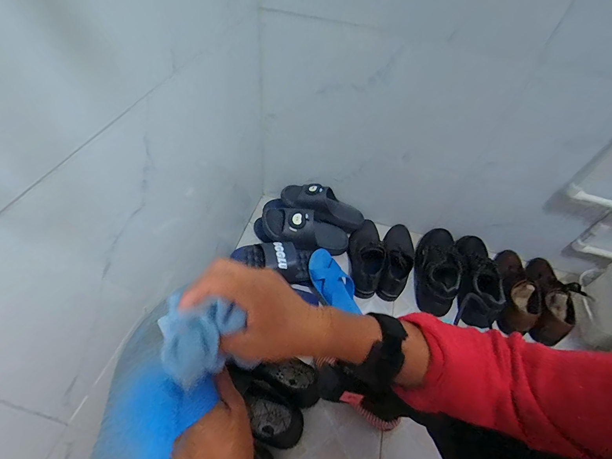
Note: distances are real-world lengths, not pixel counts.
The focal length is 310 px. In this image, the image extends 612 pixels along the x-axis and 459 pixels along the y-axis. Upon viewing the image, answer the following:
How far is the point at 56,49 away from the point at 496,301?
3.283 ft

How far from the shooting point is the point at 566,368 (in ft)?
0.905

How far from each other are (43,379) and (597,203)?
4.031 feet

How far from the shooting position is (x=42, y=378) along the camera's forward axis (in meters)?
0.373

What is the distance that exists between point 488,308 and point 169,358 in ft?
2.890

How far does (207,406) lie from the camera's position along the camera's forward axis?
256mm

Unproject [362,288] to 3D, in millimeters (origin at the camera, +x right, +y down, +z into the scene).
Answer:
(161, 170, 897)

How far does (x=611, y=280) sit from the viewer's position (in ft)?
2.870

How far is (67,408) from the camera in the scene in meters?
0.421

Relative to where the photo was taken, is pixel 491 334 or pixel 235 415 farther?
pixel 491 334

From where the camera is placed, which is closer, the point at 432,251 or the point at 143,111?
the point at 143,111

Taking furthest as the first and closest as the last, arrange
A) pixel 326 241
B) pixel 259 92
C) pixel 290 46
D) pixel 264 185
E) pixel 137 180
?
1. pixel 264 185
2. pixel 326 241
3. pixel 259 92
4. pixel 290 46
5. pixel 137 180

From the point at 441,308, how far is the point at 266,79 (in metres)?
0.792

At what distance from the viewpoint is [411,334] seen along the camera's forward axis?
30.5 centimetres

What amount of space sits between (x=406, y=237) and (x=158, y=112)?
32.93 inches

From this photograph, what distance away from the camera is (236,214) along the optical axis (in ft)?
3.363

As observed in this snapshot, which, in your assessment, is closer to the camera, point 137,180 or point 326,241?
point 137,180

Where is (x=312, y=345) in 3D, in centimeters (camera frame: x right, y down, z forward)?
(0.6, 10.2, 27.8)

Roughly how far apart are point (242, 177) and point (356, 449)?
2.645ft

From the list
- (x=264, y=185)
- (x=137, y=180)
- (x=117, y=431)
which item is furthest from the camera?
(x=264, y=185)

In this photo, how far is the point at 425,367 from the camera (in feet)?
0.967

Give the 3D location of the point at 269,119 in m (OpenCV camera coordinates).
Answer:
(-0.110, -0.332, 0.942)

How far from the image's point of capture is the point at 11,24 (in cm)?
25.0
